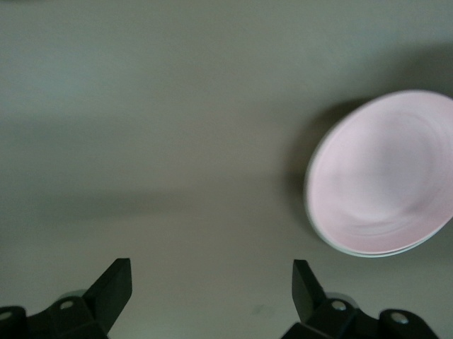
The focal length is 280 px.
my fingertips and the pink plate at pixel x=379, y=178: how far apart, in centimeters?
26.8 cm.
